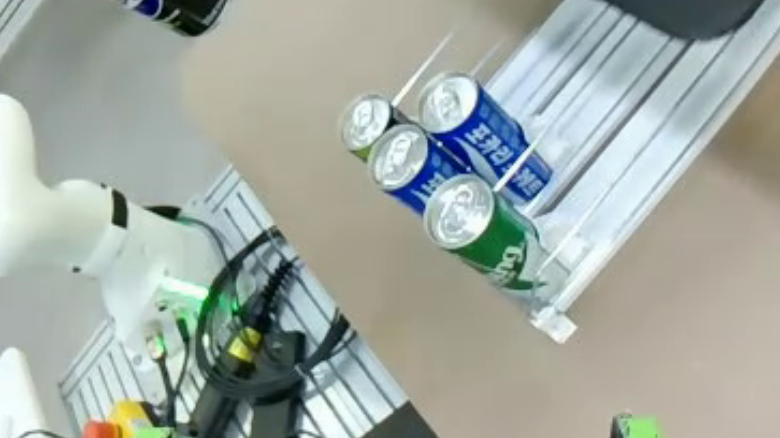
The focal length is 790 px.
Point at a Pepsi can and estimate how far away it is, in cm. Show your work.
Pixel: (407, 164)
Endpoints: (386, 192), (436, 142)
Size in pixels = √((436 - 386)² + (192 - 142)²) = 71 px
Physical size ≈ 5.0 cm
Distance from the camera = focal length × physical size / size in pixels = 790 × 5.0 / 71 = 55.6 cm
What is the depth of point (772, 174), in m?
0.542
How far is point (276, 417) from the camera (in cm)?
89.0
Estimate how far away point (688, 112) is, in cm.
59.4
